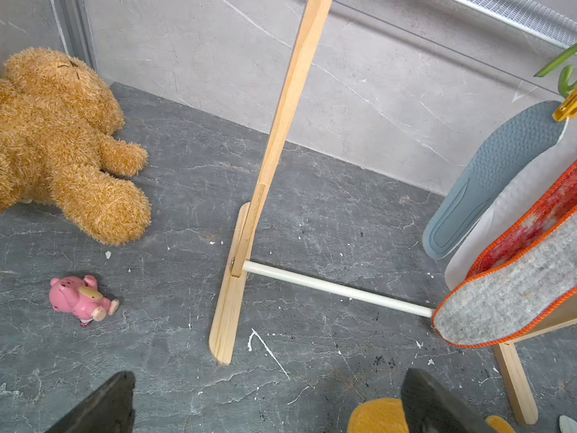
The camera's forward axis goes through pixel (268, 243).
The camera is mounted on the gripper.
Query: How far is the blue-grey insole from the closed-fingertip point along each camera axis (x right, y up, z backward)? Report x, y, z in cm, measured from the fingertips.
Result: [31.0, 16.4, -23.3]
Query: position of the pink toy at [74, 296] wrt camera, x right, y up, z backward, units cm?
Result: [-19.7, -5.8, -27.9]
